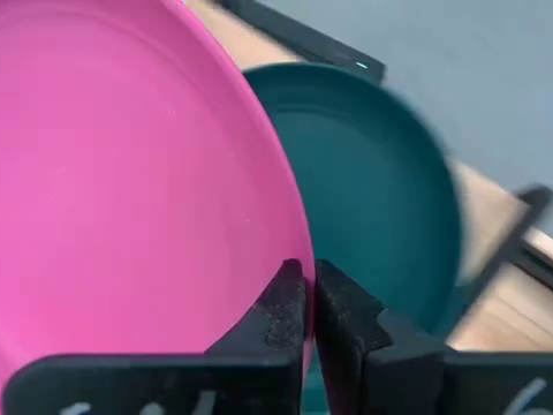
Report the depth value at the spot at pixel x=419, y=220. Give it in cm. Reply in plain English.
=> Seen from the camera, the spot at pixel x=419, y=220 lies at a depth of 20.3 centimeters.
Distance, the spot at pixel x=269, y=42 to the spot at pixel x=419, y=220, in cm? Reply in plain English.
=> A string stretched from the spot at pixel x=269, y=42 to the spot at pixel x=419, y=220 would measure 16.7 centimeters.
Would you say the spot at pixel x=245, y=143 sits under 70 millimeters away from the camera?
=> Nope.
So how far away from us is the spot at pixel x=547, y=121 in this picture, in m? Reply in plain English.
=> The distance from the camera to the spot at pixel x=547, y=121 is 1.144 meters.
